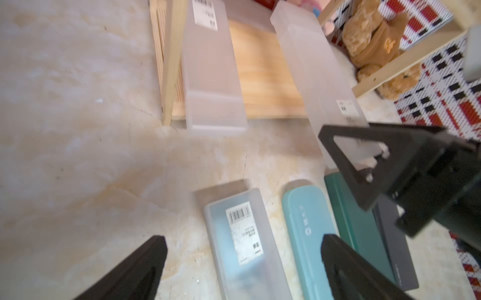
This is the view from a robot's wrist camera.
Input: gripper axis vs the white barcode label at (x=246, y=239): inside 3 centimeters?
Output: No.
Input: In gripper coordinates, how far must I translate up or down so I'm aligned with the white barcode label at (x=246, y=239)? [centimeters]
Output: 8.2 centimeters down.
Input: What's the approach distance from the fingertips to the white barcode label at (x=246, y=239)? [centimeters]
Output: Around 6.3 centimeters.
